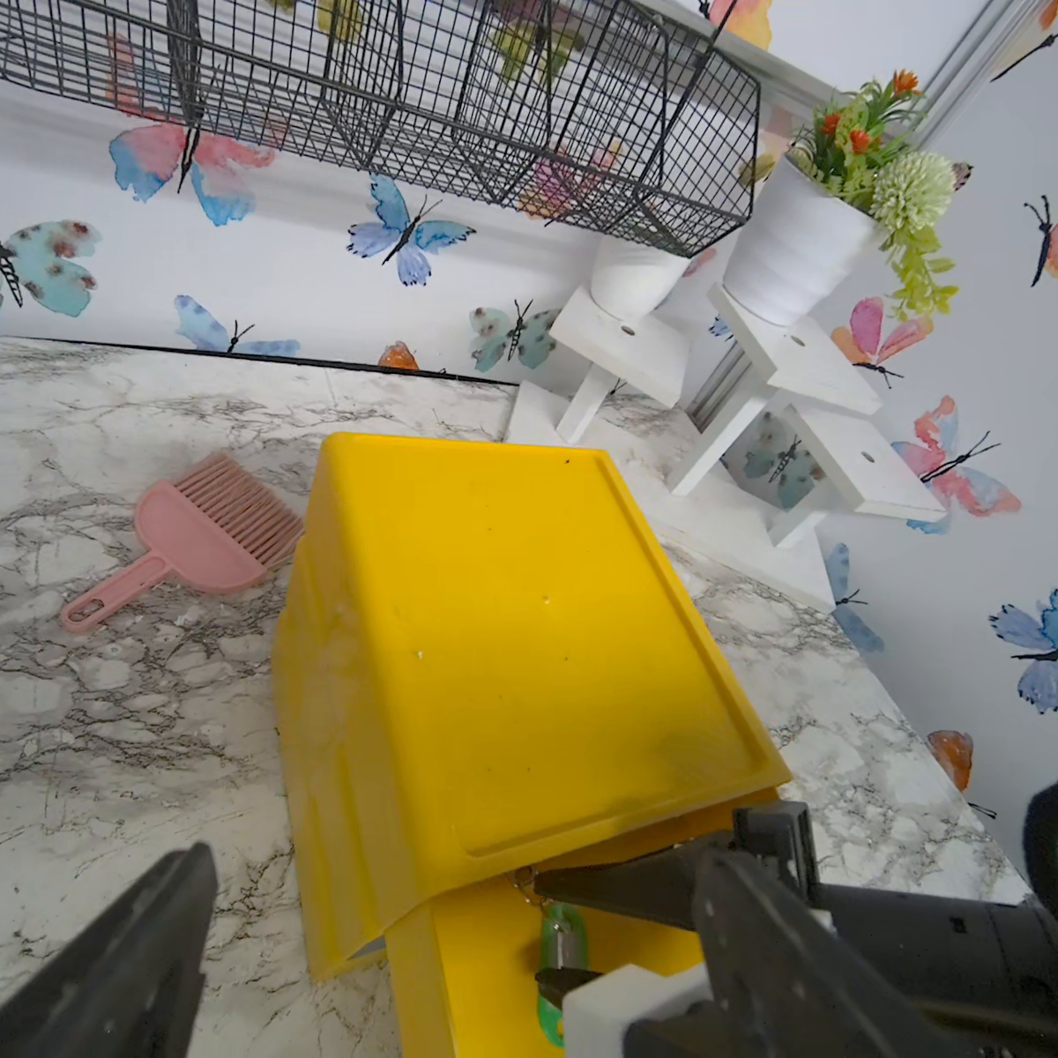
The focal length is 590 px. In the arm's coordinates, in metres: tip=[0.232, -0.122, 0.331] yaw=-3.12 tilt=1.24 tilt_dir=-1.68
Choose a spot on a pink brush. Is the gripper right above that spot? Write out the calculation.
Pink brush: at (218, 531)
Where the gripper would land: (239, 1047)
Gap right in the picture ~ -0.090 m
Gap up in the picture ~ 0.307 m
Picture right, in the arm's axes = (cos(yaw), sin(yaw)) = (cos(-3.12), sin(-3.12)) = (-1.000, -0.022)
Picture up, in the arm's axes = (-sin(yaw), cos(yaw)) = (0.022, -1.000)
Move = gap right * picture right + gap up * picture up = -0.090 * (-1.000, -0.022) + 0.307 * (0.022, -1.000) = (0.097, -0.305) m
Target = tip + move = (0.232, -0.122) + (0.097, -0.305) = (0.329, -0.427) m
Distance to move = sqrt(0.097**2 + (-0.305)**2) = 0.320 m
Lined up (within 0.02 m)? 0.320 >= 0.02, so no
